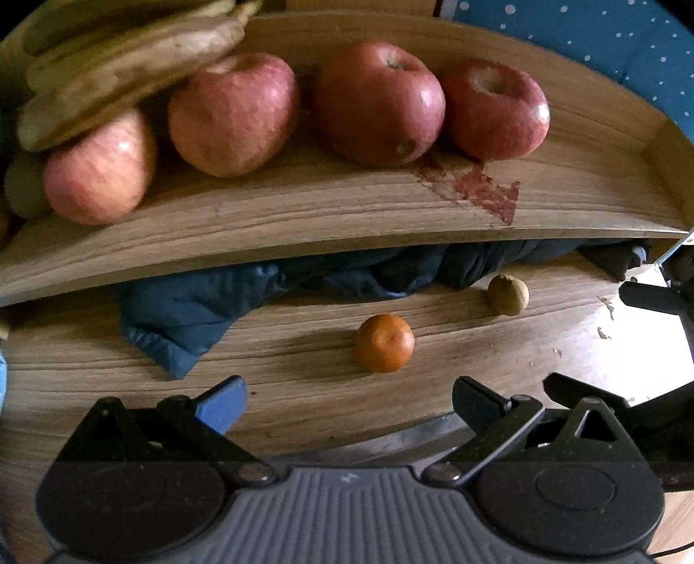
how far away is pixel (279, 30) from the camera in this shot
12.0 centimeters
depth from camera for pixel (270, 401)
16.8 centimeters
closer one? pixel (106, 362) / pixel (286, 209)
pixel (286, 209)
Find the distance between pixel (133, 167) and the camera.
11.1 centimeters
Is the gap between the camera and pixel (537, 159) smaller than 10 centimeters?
no
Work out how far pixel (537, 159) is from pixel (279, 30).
18.0 centimeters
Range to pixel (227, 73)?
10.2 centimeters
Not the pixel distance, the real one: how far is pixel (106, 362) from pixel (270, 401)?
11.8 centimeters
